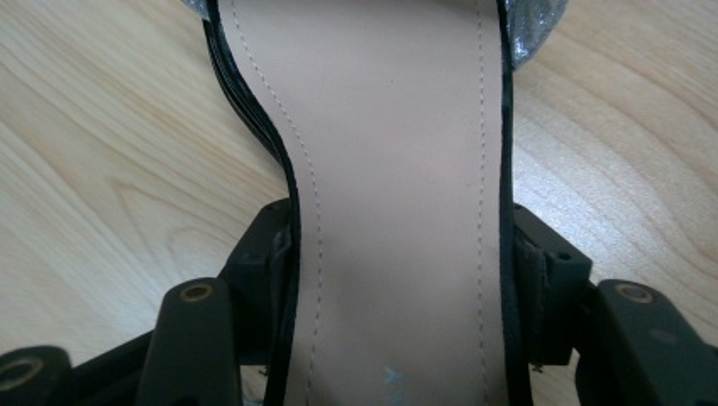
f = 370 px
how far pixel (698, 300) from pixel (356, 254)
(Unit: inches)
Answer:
My estimate is 4 in.
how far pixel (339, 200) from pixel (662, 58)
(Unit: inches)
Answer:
My estimate is 5 in.
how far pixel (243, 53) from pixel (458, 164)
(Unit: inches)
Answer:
My estimate is 2 in.
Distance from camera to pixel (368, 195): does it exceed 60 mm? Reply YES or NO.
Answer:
YES
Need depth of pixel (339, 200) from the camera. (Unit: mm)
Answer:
It's about 79 mm away.
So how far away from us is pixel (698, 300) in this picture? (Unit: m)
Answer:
Depth: 0.11 m.
